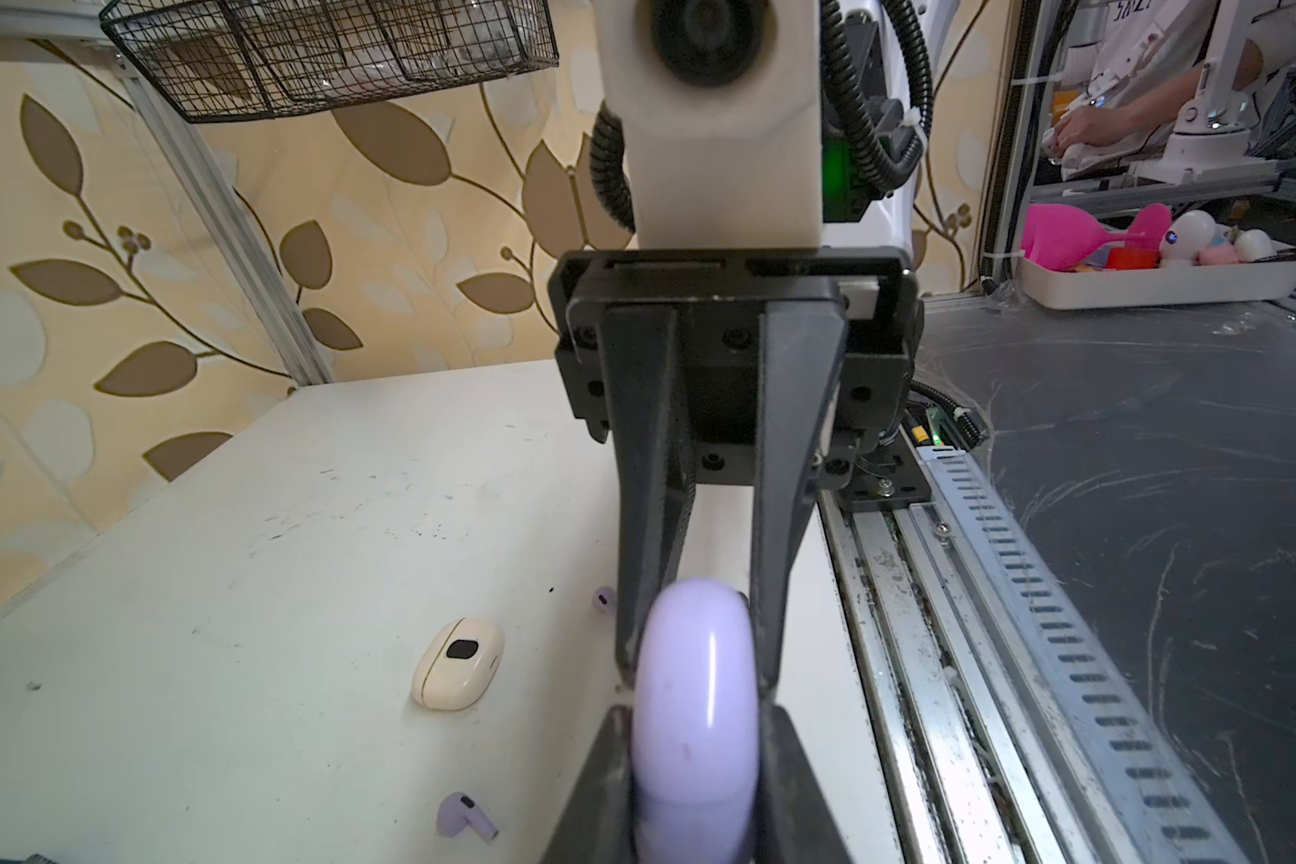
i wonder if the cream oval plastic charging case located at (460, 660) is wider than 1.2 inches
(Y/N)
Y
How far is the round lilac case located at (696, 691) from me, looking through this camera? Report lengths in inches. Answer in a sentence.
In this image, the depth of the round lilac case located at (696, 691) is roughly 3 inches.
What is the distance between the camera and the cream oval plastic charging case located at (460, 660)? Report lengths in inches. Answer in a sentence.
The scene depth at the cream oval plastic charging case located at (460, 660) is 12 inches.
